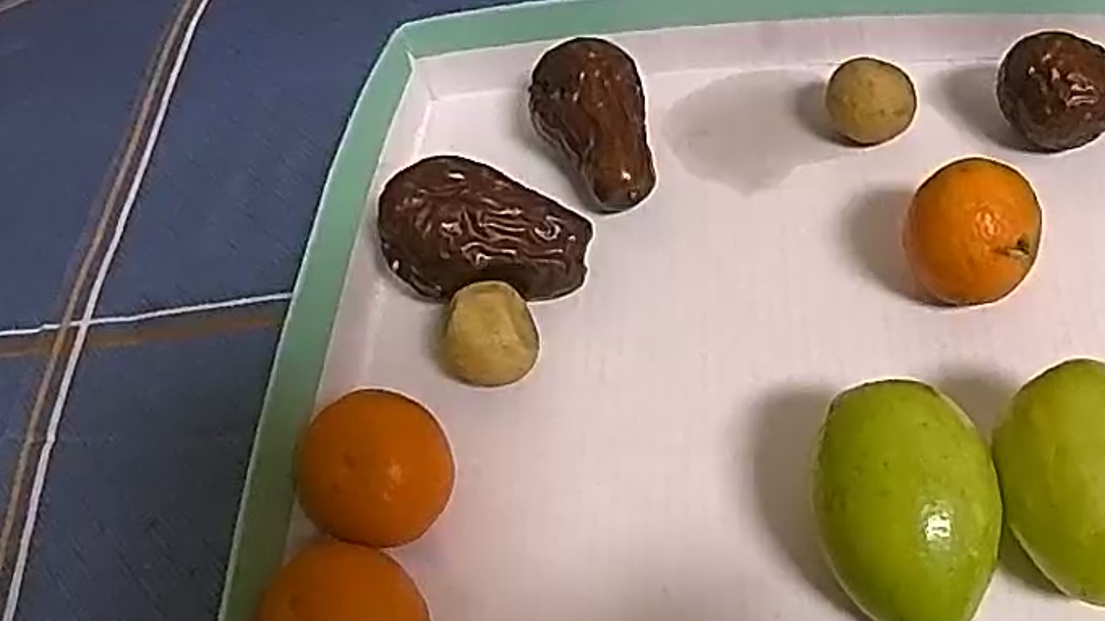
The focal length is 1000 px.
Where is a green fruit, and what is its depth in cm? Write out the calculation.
Location: (908, 501)
Edge pixels: (815, 511), (1002, 511)
Span in pixels = 1002 - 815 = 187 px
Real span ≈ 3.6 cm
Distance = focal length * real span / span in pixels = 1000 * 3.6 / 187 = 19.3 cm
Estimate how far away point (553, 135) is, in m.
0.267
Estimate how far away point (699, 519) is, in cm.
21.8
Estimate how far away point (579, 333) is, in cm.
24.8
